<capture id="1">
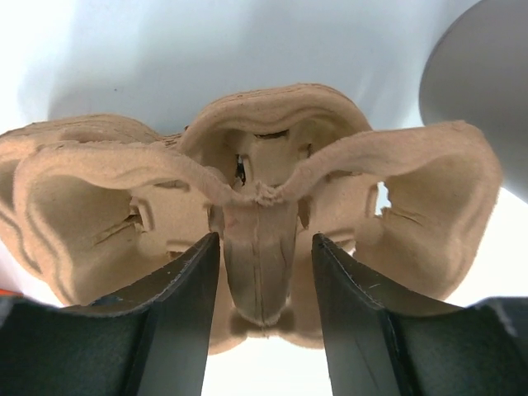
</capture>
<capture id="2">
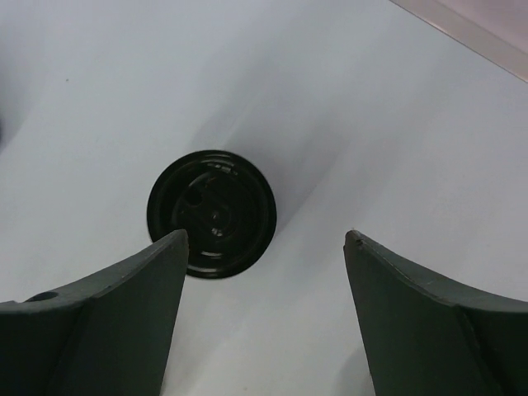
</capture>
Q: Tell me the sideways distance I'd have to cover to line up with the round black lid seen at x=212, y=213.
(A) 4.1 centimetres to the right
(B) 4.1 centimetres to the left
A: (B)
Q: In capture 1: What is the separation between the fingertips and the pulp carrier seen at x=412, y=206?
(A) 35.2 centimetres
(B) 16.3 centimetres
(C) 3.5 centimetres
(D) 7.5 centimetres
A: (D)
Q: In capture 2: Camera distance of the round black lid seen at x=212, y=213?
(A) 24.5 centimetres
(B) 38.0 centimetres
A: (A)
